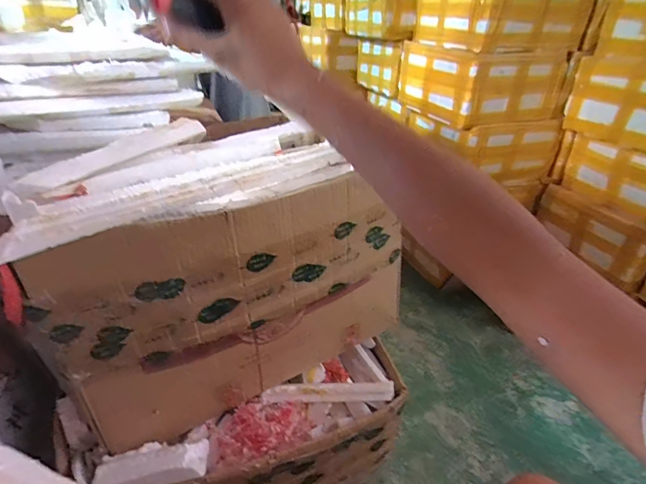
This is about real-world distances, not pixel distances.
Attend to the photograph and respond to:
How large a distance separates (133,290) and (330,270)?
0.293m

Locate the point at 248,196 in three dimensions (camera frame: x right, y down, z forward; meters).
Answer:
(-0.118, -0.072, 0.625)

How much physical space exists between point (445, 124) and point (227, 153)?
1.015m

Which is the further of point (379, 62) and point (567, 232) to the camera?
point (379, 62)

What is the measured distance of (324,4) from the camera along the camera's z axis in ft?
6.635

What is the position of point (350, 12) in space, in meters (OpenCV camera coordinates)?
(0.124, -1.059, 1.830)

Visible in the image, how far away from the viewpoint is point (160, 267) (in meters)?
0.510

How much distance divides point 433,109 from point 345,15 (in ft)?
2.485

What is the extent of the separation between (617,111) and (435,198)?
1423mm

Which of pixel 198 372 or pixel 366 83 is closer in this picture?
pixel 198 372

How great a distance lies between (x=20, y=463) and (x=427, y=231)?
42.1cm

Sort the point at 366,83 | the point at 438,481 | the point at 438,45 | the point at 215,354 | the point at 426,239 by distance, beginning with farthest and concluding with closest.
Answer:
the point at 366,83
the point at 438,45
the point at 438,481
the point at 215,354
the point at 426,239

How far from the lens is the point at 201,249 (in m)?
0.517

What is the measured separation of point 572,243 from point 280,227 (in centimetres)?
136.3

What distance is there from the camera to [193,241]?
0.507 metres

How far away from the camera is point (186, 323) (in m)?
0.559

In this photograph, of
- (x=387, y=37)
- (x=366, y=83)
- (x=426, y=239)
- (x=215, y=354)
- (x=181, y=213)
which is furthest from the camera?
(x=366, y=83)

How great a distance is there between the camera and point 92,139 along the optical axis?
0.727 m

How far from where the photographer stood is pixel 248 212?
521 mm

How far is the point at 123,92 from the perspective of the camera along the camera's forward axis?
2.518 ft

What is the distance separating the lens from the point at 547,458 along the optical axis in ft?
3.617

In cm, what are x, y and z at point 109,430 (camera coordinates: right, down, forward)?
(-32.1, 28.4, 59.8)

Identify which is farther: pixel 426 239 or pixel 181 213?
pixel 181 213
